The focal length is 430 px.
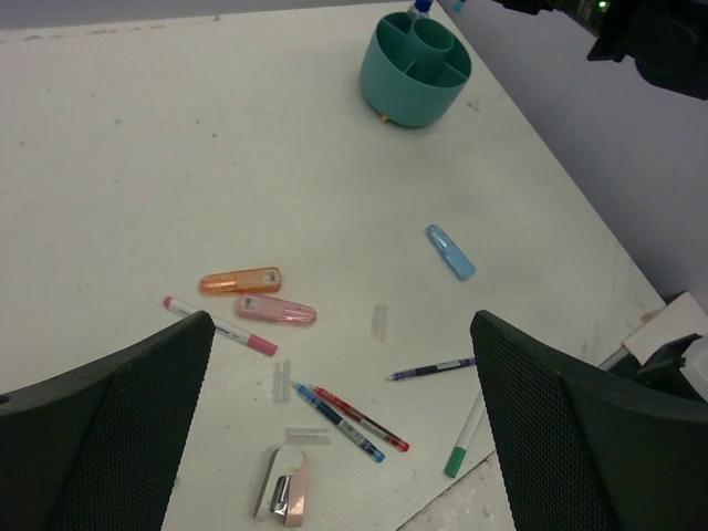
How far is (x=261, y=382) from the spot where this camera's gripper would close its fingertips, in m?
0.312

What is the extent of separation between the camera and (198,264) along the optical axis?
46.2cm

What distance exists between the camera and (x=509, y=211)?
2.137ft

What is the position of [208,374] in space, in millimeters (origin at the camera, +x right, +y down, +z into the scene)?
(-149, 103, 420)

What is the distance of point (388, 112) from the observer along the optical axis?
618 mm

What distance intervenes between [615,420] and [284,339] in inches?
16.26

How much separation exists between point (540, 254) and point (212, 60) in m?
0.541

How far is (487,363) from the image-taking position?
0.435 feet

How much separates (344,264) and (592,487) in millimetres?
451

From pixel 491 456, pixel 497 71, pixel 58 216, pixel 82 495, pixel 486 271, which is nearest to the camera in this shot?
pixel 82 495

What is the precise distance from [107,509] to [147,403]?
24mm

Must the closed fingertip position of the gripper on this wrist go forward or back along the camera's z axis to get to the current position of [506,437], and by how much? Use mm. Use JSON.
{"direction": "back", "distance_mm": 32}

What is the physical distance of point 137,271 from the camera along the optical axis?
0.439 m

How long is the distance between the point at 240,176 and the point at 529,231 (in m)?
0.422

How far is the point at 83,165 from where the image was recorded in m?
0.468

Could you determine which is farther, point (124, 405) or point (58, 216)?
point (58, 216)

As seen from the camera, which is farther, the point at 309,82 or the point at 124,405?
the point at 309,82

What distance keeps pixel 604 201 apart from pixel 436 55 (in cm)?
40.6

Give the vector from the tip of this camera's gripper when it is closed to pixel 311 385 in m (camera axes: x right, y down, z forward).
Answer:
(-0.043, 0.097, 0.299)

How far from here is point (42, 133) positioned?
46.8 cm

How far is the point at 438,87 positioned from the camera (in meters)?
0.567

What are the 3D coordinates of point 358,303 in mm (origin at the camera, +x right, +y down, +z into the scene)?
(-2, 41, 505)

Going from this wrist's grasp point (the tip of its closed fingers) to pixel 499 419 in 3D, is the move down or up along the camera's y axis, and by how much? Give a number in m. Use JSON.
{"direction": "down", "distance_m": 0.019}

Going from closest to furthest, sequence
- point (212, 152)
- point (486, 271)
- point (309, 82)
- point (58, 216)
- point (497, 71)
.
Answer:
point (58, 216) → point (212, 152) → point (486, 271) → point (309, 82) → point (497, 71)

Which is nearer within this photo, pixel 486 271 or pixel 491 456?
pixel 491 456

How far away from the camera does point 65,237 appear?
430mm

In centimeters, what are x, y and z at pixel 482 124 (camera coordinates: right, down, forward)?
(20.4, -24.2, 72.0)
